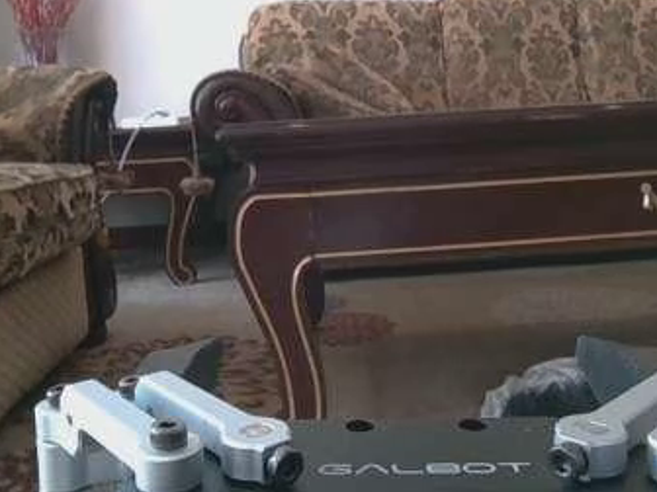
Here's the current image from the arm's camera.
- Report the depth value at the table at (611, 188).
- 1.12 metres.
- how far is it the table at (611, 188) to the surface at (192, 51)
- 2.35 metres.
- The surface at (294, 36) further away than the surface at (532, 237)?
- Yes.
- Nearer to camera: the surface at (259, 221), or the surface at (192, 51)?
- The surface at (259, 221).
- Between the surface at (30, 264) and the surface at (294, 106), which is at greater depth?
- The surface at (294, 106).
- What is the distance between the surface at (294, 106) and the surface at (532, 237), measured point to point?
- 1.25 metres.
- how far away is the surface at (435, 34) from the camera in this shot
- 2.86 metres.
